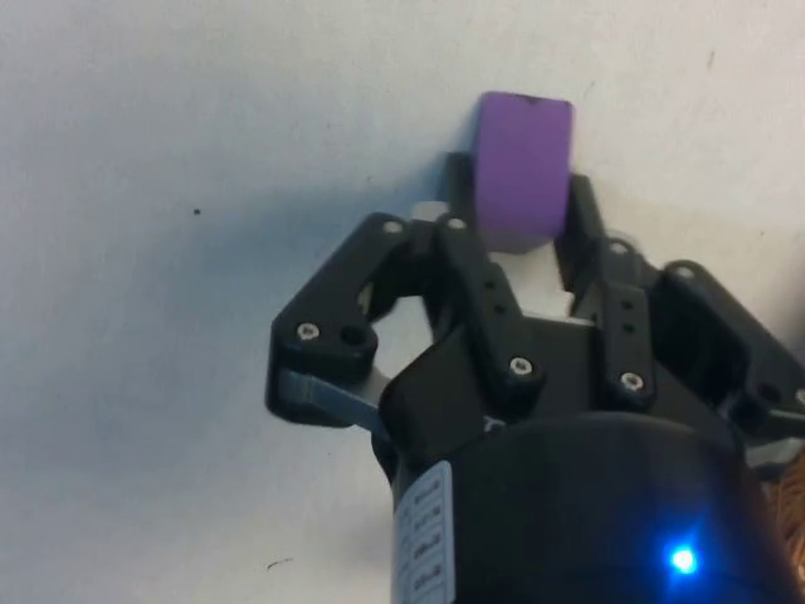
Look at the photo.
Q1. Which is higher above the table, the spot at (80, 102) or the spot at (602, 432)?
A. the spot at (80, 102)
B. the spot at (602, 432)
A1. B

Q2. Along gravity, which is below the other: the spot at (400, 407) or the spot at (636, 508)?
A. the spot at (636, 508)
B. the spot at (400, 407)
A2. B

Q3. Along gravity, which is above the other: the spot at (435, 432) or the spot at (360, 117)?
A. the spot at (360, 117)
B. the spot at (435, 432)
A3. B

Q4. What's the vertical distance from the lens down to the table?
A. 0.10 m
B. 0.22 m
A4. B

